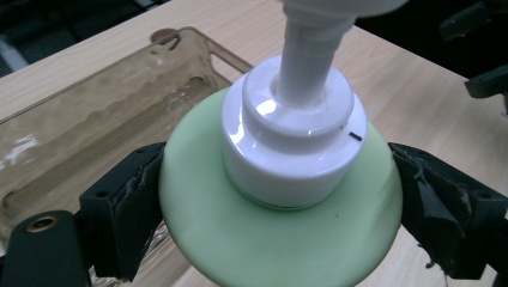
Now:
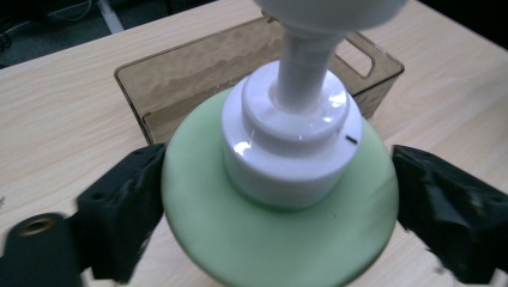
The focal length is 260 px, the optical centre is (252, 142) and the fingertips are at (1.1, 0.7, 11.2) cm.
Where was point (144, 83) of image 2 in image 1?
out of view
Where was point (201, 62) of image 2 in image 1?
[70, 119]
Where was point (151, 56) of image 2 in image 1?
out of view
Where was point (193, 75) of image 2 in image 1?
[61, 136]
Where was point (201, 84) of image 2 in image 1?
[77, 142]
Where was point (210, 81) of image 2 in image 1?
[88, 137]
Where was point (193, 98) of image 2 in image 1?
[71, 160]
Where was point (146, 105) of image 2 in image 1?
[5, 184]
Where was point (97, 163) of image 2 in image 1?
out of view
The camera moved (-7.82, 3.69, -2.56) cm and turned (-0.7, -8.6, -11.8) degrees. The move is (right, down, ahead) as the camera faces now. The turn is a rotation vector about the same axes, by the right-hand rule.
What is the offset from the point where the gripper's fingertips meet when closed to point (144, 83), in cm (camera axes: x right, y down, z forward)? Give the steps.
Match in image 1: out of view, so can't triangulate
Depth by eye ≈ 28.8 cm
Right of the camera ≈ -12.1 cm
Down from the camera ≈ -6.7 cm
From the fingertips = (right, down, depth) - fingertips = (-12.1, -6.7, 28.8) - (1.1, 0.7, 11.2) = (-13.2, -7.4, 17.6) cm
Is that point where the fingertips would close? no
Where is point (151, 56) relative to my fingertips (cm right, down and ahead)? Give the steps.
Match in image 1: out of view, so can't triangulate
Depth by eye ≈ 26.9 cm
Right of the camera = (x - centre x) * depth / focal length = (151 - 252) * 26.9 / 260 = -10.4 cm
Down from the camera = (y - centre y) * depth / focal length = (56 - 142) * 26.9 / 260 = -8.9 cm
From the fingertips = (right, down, depth) - fingertips = (-10.4, -8.9, 26.9) - (1.1, 0.7, 11.2) = (-11.5, -9.6, 15.7) cm
Is that point where the fingertips would close? no
